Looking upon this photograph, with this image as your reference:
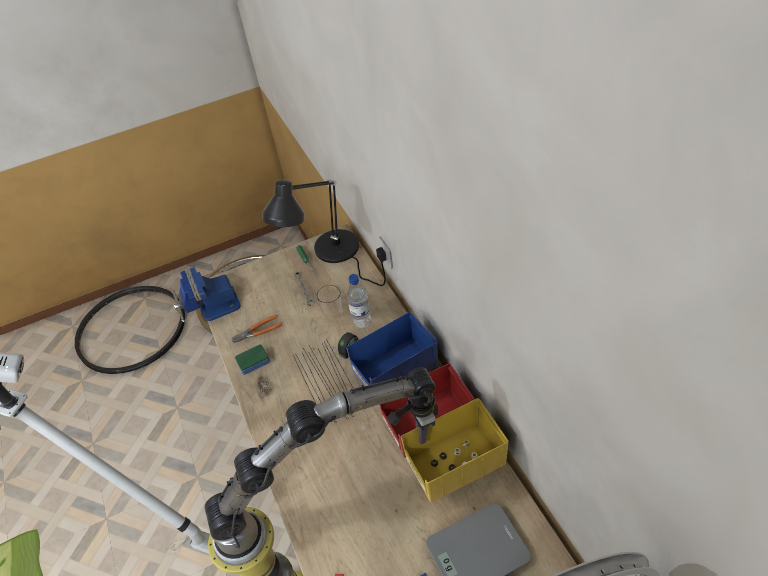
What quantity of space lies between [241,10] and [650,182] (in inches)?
101.50

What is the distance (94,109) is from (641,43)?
2827mm

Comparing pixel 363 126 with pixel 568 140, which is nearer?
pixel 568 140

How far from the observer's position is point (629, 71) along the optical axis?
2.621 feet

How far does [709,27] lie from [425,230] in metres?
1.11

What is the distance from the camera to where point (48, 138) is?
9.893 feet

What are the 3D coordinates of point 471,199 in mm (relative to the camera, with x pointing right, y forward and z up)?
(184, 1392, 186)

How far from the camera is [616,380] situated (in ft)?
3.67

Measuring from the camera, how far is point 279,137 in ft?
10.94

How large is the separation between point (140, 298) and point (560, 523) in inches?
107.39

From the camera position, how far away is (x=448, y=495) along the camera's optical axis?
178.0 cm

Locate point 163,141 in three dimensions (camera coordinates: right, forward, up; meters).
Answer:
(-1.087, 3.264, 0.722)

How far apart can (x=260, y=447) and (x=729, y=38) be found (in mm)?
1245

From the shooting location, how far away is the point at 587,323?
44.73 inches

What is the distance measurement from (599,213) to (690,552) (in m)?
0.60

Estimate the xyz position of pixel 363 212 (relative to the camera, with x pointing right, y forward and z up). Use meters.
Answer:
(-0.072, 2.311, 0.264)

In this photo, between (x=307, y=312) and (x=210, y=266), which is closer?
(x=307, y=312)

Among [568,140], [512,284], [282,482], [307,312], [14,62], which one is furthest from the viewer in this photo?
[14,62]

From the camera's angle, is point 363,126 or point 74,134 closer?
point 363,126

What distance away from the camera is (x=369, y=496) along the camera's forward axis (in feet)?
5.91

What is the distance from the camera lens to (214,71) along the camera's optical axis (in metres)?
3.15

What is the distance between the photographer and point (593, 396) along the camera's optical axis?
122.2 cm

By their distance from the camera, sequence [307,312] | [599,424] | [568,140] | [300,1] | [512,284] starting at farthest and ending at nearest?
1. [307,312]
2. [300,1]
3. [512,284]
4. [599,424]
5. [568,140]
